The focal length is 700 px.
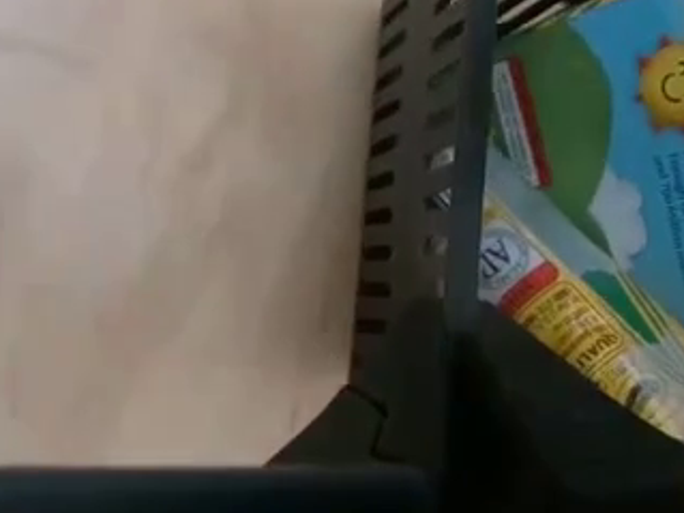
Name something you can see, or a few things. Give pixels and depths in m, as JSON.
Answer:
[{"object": "small packet", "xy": [571, 323], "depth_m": 0.112}]

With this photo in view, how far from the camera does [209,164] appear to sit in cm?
13.2

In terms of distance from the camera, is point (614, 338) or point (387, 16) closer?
point (614, 338)

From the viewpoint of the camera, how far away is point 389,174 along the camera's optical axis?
132mm

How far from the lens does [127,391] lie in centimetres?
12.7

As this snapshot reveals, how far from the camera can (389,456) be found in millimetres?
62

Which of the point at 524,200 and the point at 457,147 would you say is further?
the point at 524,200

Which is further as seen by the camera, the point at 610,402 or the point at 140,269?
the point at 140,269

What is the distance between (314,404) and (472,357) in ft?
0.213

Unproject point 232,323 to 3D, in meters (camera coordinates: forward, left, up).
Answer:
(0.136, 0.020, -0.012)

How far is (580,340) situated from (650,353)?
0.51 inches

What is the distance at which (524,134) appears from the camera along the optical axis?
5.17 inches

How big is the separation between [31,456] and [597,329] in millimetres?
95

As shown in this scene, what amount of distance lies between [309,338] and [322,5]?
6.8cm

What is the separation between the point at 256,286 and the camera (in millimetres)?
138

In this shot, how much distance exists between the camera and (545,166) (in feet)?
0.425

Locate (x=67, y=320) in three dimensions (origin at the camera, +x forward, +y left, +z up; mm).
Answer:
(122, 46, -11)

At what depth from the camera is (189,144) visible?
0.427ft
